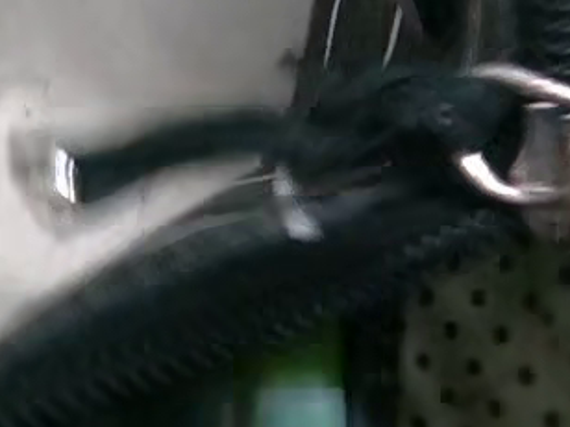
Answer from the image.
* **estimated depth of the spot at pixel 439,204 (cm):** 5.9
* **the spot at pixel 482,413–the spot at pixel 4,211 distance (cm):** 8.7
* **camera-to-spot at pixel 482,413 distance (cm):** 9.3
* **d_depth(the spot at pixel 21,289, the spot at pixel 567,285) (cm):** 4.7
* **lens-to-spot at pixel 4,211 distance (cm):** 13.2
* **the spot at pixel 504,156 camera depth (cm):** 5.8
